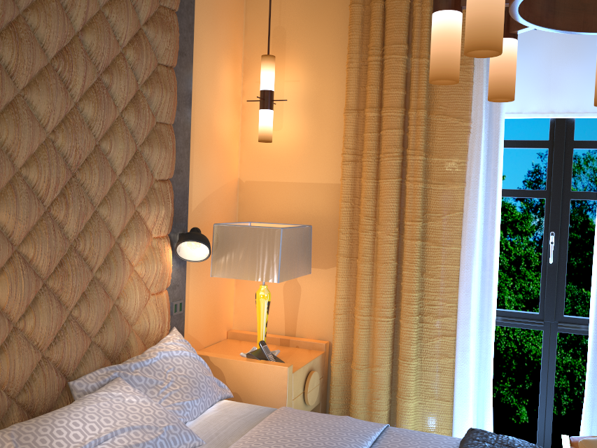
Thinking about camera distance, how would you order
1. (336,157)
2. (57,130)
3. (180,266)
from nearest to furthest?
(57,130) < (180,266) < (336,157)

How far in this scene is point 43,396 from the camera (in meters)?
2.49

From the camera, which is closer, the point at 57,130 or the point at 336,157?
the point at 57,130

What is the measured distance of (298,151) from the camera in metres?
4.01

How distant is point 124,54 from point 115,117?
31 centimetres

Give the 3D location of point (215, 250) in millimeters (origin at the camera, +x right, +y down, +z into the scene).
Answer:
(-463, 146, 3464)

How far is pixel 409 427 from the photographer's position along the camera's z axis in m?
3.57

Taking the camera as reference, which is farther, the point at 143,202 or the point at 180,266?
the point at 180,266

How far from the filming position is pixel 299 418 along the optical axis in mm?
2836

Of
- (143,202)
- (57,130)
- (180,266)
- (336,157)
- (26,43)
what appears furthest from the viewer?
(336,157)

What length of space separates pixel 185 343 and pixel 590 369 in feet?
7.11

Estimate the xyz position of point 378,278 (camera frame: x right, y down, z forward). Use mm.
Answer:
(466, 317, 3612)

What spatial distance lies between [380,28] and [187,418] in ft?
7.77

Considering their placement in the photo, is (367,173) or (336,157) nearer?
(367,173)

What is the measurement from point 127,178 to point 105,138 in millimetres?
228

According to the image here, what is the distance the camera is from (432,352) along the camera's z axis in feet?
11.8

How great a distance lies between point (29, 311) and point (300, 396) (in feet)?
5.37

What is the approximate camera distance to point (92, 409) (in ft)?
8.01

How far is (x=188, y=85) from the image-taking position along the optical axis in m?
3.44

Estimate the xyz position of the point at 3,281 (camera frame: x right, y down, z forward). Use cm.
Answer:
(-108, 21, 230)

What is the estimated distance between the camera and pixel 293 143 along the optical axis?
4.02 metres

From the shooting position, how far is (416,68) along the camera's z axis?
11.5 ft

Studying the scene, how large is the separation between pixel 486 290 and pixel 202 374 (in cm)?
165
